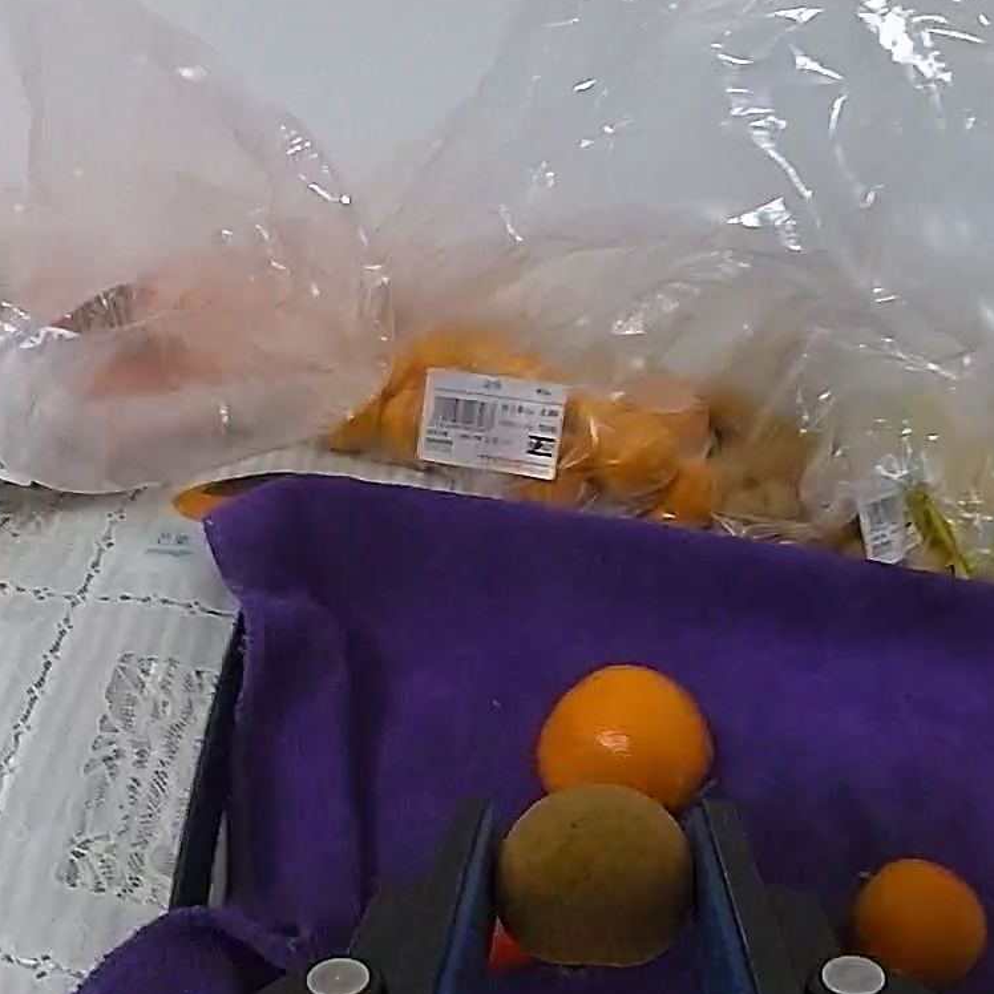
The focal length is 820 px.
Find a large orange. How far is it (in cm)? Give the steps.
Pixel: (630, 727)
Edge pixels: (544, 721), (711, 746)
Apparent size = √((711 - 544)² + (746 - 721)²) = 169 px
Real size ≈ 4.1 cm
Distance = focal length × real size / apparent size = 820 × 4.1 / 169 = 19.9 cm
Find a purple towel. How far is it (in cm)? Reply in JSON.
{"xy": [888, 715], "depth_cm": 27.4}
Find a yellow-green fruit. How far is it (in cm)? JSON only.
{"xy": [593, 884], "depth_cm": 10.2}
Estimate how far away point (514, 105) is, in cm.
18.8
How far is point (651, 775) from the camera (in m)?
0.187
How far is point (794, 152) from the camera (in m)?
0.138
